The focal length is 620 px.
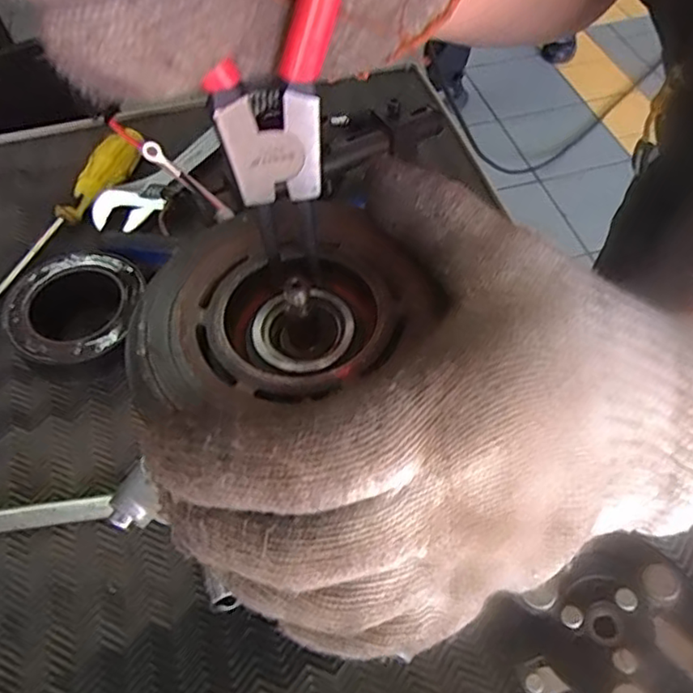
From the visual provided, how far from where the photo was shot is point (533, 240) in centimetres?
19.0

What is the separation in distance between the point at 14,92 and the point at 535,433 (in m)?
1.566

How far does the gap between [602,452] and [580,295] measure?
0.047 m

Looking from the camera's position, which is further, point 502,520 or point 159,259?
point 159,259

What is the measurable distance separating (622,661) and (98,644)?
0.264 meters

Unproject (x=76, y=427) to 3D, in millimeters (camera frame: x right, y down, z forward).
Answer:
(-175, 53, 414)

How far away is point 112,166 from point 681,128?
44.7 cm

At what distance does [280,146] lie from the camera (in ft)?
0.565

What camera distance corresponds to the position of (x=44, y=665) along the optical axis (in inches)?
12.67

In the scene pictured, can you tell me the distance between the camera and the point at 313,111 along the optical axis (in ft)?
0.541

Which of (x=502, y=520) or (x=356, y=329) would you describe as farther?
(x=356, y=329)

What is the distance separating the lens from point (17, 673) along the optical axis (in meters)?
0.319

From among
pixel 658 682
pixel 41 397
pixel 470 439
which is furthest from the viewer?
pixel 41 397

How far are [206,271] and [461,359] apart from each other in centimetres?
10.0

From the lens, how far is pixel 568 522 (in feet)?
0.550

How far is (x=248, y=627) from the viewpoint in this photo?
33.1 cm

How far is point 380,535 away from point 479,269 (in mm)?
83

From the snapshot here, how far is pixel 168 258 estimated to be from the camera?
46.2cm

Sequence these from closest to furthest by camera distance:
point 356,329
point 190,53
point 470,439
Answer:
point 190,53, point 470,439, point 356,329

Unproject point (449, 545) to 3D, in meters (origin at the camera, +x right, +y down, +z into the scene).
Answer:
(0.028, 0.053, 0.163)

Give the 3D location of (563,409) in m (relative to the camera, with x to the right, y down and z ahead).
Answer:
(0.057, 0.016, 0.159)

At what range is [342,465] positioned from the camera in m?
0.149

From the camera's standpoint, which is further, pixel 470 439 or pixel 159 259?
pixel 159 259
